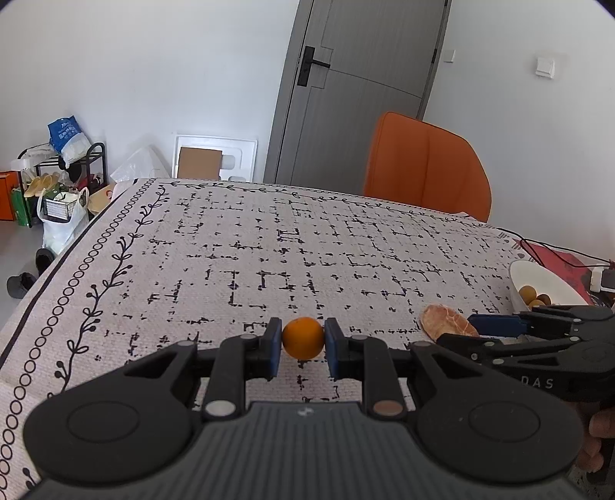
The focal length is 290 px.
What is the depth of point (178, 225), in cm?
28.2
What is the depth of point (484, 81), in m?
0.990
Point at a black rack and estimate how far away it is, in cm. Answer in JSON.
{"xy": [97, 151], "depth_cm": 125.4}
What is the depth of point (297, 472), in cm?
4.1
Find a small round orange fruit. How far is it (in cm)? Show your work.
Position in the image: (304, 334)
Edges: (303, 317), (303, 360)
Size in the image = 360 - 317 = 43 px
Physical size ~ 2.1 cm
Depth = focal length * physical size / size in the image = 290 * 2.1 / 43 = 14.2 cm
